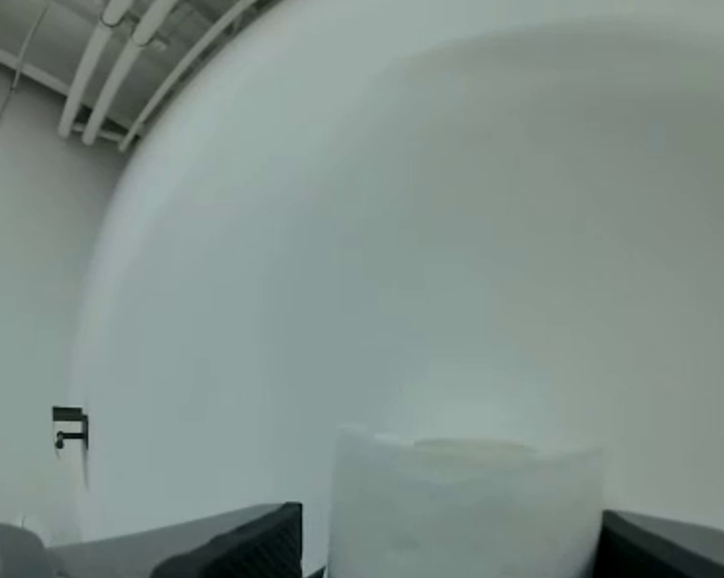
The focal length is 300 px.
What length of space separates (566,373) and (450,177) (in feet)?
0.426

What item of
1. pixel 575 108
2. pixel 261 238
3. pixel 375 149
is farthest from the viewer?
pixel 261 238

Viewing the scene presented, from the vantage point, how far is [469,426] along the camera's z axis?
0.118 metres

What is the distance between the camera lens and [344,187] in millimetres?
228

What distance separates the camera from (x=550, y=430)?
97mm

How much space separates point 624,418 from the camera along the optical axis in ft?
0.265

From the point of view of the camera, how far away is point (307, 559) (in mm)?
143

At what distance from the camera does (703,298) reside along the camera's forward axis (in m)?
0.077

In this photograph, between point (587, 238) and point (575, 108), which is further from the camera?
point (575, 108)

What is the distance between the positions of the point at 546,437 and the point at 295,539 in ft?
0.341

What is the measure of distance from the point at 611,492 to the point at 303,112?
0.403 metres

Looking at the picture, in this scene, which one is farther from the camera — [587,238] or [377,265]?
[377,265]

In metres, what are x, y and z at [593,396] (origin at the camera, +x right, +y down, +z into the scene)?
(0.094, 0.040, 0.092)

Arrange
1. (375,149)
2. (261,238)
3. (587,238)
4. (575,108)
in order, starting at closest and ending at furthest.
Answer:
(587,238) → (575,108) → (375,149) → (261,238)

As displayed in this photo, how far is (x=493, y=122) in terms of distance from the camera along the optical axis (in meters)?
0.173

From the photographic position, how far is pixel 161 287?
0.397 meters

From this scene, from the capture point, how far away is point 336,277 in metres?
0.199

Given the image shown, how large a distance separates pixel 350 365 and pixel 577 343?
12.1 centimetres

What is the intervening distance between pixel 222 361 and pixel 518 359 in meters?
0.236

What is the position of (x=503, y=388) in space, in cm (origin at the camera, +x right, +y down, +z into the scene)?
(6.2, 4.3, 11.5)

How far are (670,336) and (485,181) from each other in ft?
0.405

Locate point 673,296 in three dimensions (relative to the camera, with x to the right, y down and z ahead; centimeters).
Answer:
(13.0, -0.6, 8.5)
